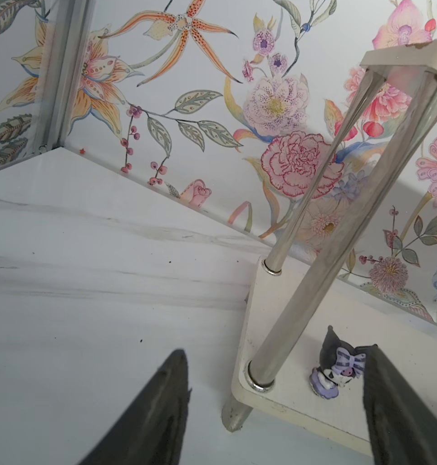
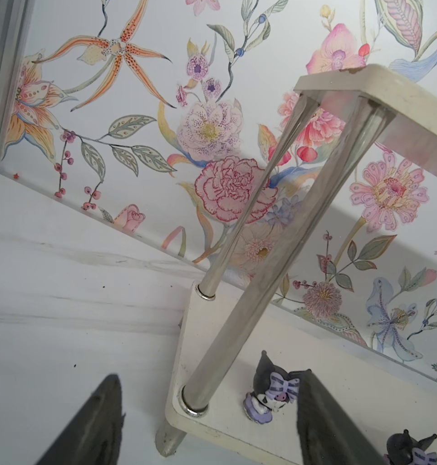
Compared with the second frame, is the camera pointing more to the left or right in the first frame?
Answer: left
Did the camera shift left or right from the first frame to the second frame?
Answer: right
